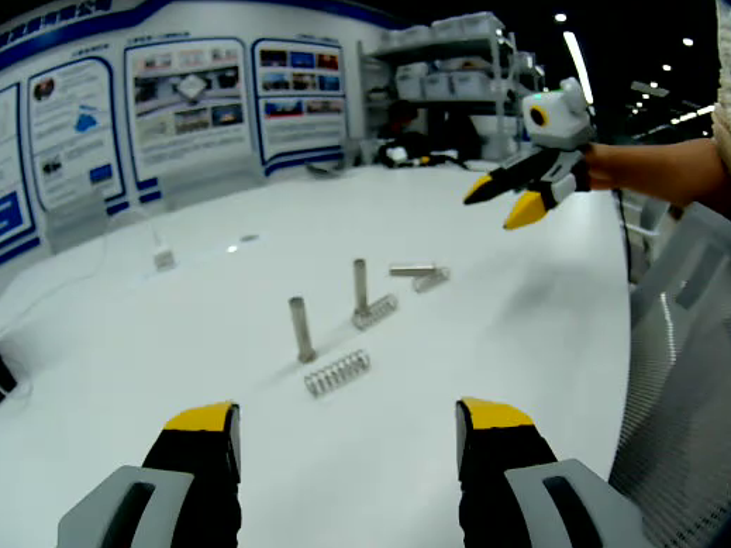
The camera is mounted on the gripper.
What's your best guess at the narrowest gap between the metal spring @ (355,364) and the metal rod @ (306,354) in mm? 15
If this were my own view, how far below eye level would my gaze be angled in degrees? 27
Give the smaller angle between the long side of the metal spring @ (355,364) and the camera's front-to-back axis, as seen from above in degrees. 50
